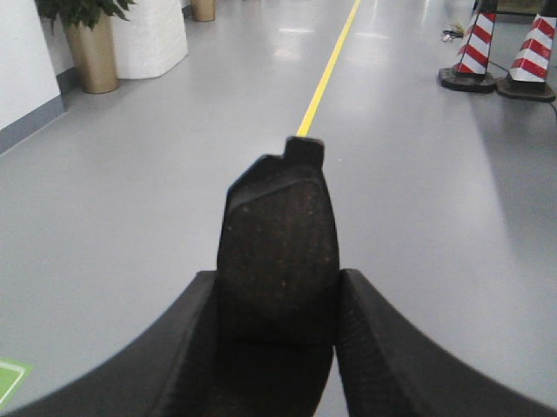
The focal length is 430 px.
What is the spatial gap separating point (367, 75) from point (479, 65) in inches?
29.88

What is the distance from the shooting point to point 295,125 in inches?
99.54

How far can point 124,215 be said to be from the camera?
1.816m

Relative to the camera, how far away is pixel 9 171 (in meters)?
2.095

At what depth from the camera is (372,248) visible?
1.672 m

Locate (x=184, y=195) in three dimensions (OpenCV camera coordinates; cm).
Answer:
(-42.4, 0.3, 193.3)

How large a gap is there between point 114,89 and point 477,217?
2.390 m

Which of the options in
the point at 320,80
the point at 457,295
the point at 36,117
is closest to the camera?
the point at 457,295

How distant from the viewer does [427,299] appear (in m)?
1.471

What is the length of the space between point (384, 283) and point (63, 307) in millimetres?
1084

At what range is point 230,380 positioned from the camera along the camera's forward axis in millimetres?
119

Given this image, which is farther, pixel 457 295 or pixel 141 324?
pixel 457 295

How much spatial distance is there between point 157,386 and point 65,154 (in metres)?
2.426

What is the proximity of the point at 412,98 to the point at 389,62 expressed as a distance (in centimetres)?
72.1

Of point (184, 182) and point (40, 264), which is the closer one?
point (40, 264)

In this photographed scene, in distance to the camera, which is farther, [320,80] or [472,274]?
[320,80]

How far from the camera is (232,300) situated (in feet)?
0.395

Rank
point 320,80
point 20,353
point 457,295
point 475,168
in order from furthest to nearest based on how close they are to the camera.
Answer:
1. point 320,80
2. point 475,168
3. point 457,295
4. point 20,353

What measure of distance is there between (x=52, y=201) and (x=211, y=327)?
2030 millimetres

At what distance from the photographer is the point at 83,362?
1.251m

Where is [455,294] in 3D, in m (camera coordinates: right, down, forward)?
(0.610, 0.344, 1.488)

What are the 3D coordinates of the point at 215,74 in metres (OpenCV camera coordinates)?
(-0.471, -0.908, 3.218)

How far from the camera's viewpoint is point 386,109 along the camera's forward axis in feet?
8.995
